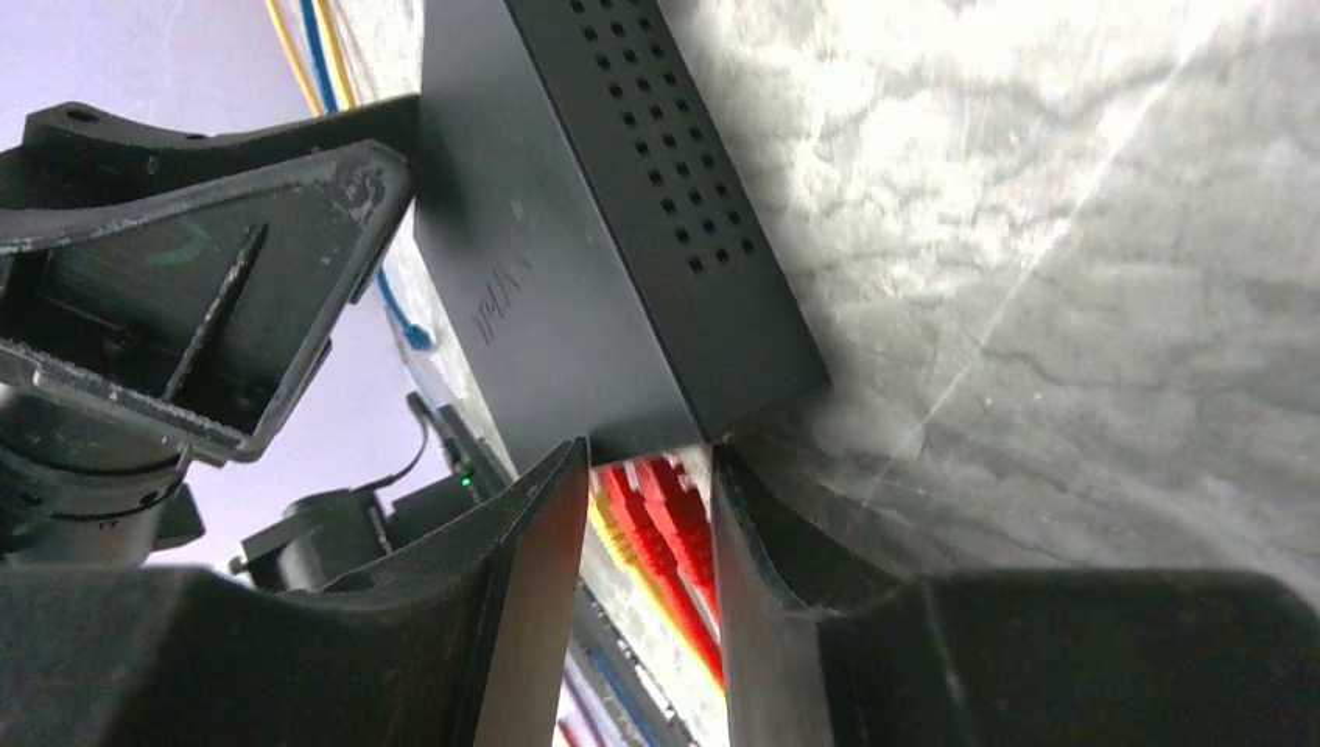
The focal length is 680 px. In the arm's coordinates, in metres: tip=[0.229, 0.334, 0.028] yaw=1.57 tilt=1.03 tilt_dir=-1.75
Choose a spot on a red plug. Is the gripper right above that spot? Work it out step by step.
Red plug: at (676, 506)
Spot straight below the gripper: (646, 455)
Error right in the picture ≈ 0.010 m
Error up in the picture ≈ -0.008 m
Picture right, in the arm's axes = (cos(yaw), sin(yaw)) = (cos(1.57), sin(1.57)) = (0.001, 1.000)
Picture up, in the arm's axes = (-sin(yaw), cos(yaw)) = (-1.000, 0.001)
Move = error right · picture right + error up · picture up = 0.010 · (0.001, 1.000) + (-0.008) · (-1.000, 0.001) = (0.008, 0.010) m
Target = tip + move = (0.229, 0.334) + (0.008, 0.010) = (0.237, 0.344) m
Distance to move = √(0.008² + 0.010²) = 0.013 m
Lined up (within 0.02 m)? 0.013 < 0.02, so yes
